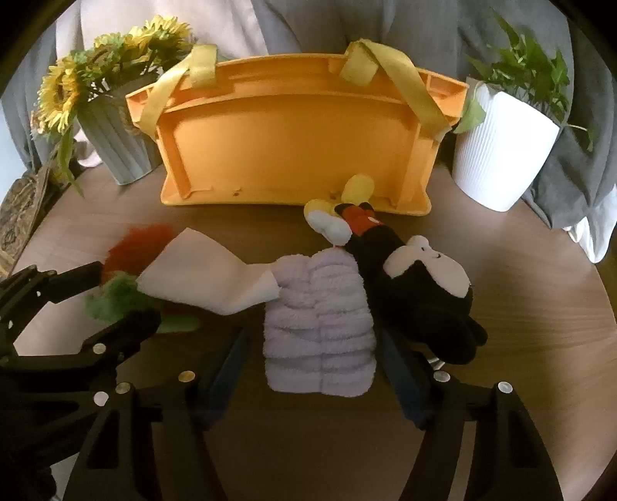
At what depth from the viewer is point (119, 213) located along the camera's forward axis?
9.31 inches

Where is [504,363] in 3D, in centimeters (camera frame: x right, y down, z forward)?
(15.1, 7.8, 12.8)

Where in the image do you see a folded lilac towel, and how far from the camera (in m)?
(320, 324), 0.108 m

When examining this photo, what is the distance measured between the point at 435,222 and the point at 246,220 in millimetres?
188

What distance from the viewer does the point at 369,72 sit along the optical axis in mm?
109

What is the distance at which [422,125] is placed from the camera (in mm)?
139

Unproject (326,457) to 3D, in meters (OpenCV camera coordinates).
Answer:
(0.008, 0.109, 0.101)

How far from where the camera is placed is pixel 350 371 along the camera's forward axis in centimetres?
10.3

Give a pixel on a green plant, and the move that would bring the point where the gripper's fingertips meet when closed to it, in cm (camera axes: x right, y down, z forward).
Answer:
[501,150], offset (21.0, -16.3, 4.8)

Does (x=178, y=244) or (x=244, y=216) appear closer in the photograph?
(x=178, y=244)

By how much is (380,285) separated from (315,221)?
1.93 inches

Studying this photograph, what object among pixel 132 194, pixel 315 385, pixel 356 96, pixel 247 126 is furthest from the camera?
pixel 132 194

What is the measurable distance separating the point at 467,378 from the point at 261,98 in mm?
250

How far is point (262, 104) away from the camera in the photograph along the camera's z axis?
145 millimetres

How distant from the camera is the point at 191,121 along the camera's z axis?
156mm

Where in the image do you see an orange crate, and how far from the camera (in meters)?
(293, 147), 0.177 meters

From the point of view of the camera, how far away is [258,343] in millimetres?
143

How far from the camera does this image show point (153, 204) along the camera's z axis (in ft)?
0.788

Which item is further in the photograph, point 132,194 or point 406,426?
point 132,194

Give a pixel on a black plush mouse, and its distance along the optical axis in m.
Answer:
(420, 293), 0.109 m

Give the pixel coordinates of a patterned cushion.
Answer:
(19, 216)

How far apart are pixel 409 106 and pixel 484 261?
161mm
